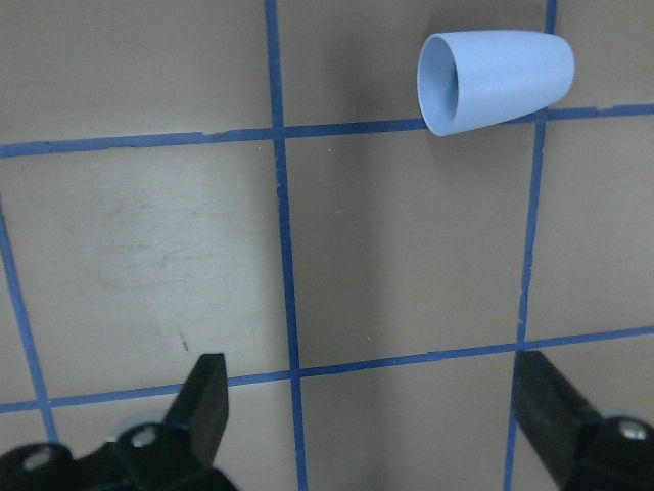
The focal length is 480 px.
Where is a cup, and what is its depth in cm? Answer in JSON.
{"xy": [480, 77], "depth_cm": 34.8}
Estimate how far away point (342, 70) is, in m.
0.406
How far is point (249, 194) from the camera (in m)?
0.425
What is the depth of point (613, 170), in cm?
46.6
